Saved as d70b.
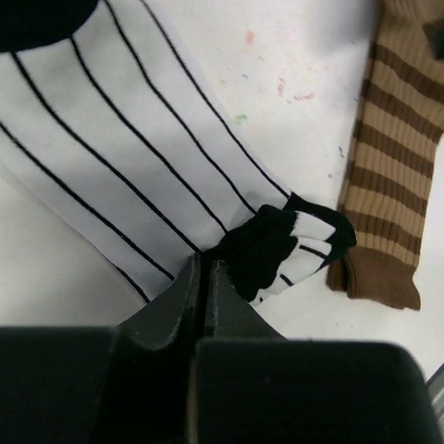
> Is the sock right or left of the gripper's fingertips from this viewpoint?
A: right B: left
B
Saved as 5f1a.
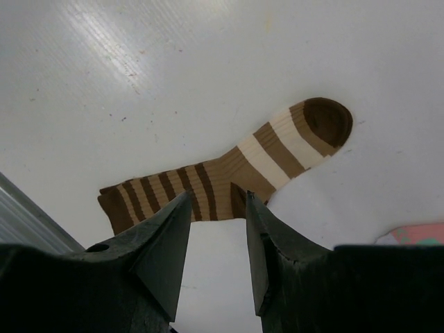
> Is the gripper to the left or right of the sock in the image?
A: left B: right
A
